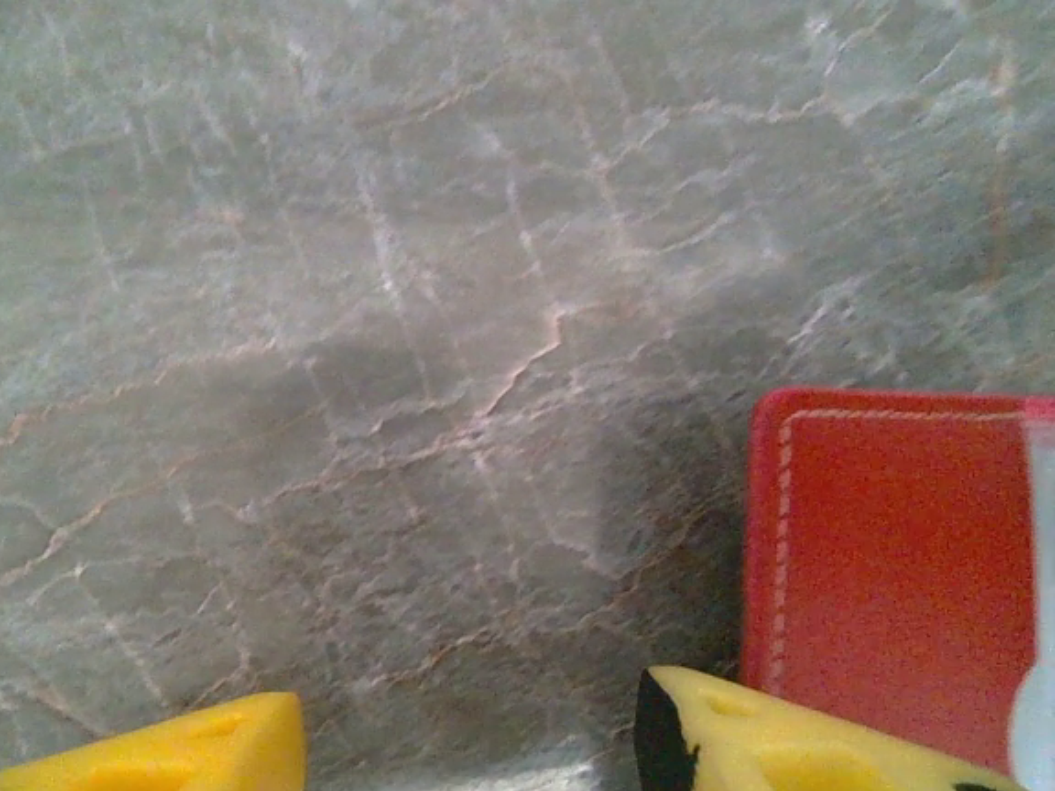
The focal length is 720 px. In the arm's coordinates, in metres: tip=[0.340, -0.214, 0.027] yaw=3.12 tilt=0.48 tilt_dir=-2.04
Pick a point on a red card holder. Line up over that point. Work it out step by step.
Red card holder: pixel (891, 570)
Where the gripper would land: (448, 670)
Error right in the picture: about 0.063 m
Error up in the picture: about 0.014 m
Picture right, in the arm's axes = (cos(yaw), sin(yaw)) = (cos(3.12), sin(3.12)) = (-1.000, 0.022)
Picture up, in the arm's axes = (-sin(yaw), cos(yaw)) = (-0.022, -1.000)
Move = error right * picture right + error up * picture up = 0.063 * (-1.000, 0.022) + 0.014 * (-0.022, -1.000) = (-0.063, -0.013) m
Goal = tip + move = (0.340, -0.214) + (-0.063, -0.013) = (0.277, -0.227) m
Distance to move = sqrt((-0.063)^2 + (-0.013)^2) = 0.064 m
Lined up before moving (within 0.02 m)? 0.064 >= 0.02, so no
